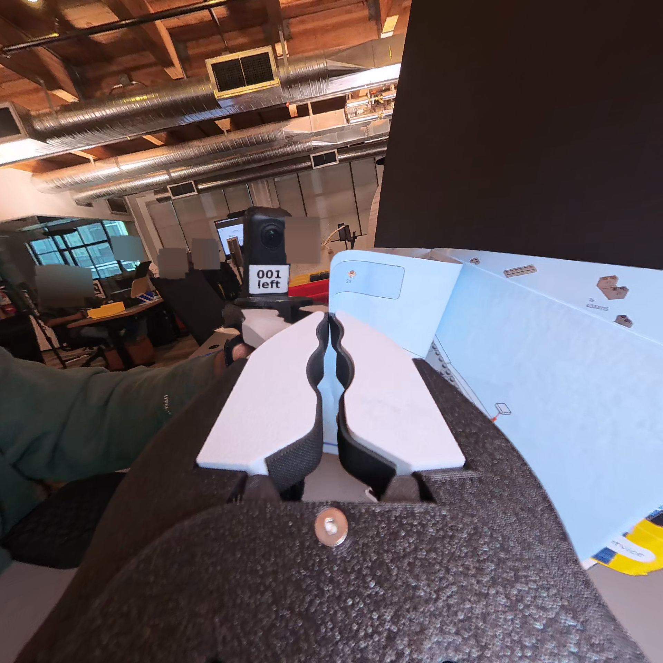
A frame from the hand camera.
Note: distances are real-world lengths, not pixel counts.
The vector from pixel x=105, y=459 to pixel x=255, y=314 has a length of 33.4 centimetres.
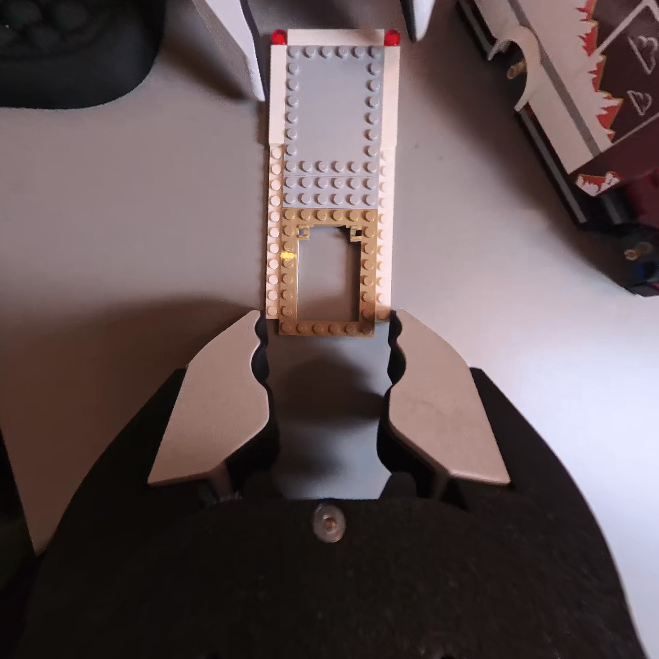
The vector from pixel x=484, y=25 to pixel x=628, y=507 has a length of 25.4 centimetres.
